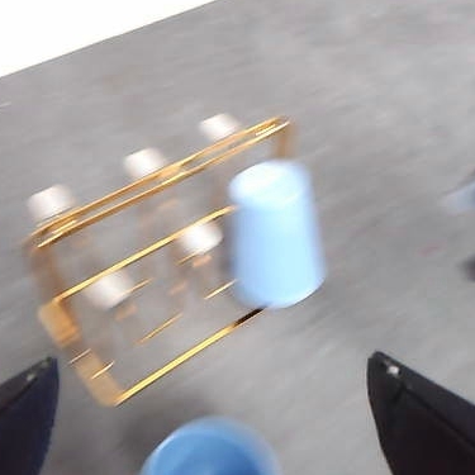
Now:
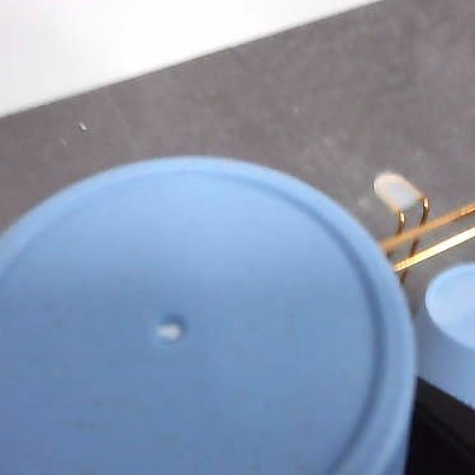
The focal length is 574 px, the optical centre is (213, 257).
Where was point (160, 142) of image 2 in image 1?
[64, 115]
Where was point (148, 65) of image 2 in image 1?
[48, 55]
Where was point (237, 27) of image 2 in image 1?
[116, 22]
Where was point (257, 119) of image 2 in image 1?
[138, 94]
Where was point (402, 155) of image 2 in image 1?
[243, 114]
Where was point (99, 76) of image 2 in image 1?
[9, 66]
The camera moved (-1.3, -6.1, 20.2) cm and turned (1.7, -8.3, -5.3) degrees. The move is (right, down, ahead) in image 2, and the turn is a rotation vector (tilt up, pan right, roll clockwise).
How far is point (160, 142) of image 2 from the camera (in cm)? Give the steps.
In image 1: (64, 115)
Lens distortion: small
Without the rotation = (64, 115) rotated by (-1.7, 8.3, 5.3) degrees = (163, 127)
Disparity in y = 127 - 142 = -15 px
Pixels from centre = 127 - 257 = -130 px
Depth = (focal length * move down - pixels from centre * move ahead) / disparity = (574 * (-6.1) - (-130) * 20.2) / (-15) = (-3501.4 - (-2626)) / (-15) = -875.4 / (-15) = 58.4 cm
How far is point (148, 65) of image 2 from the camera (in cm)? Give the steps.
In image 1: (48, 55)
Lens distortion: small
Without the rotation = (48, 55) rotated by (-1.7, 8.3, 5.3) degrees = (154, 69)
Disparity in x = 154 - 148 = 6 px, too small to triangulate
Depth by eye ≈ 63.8 cm
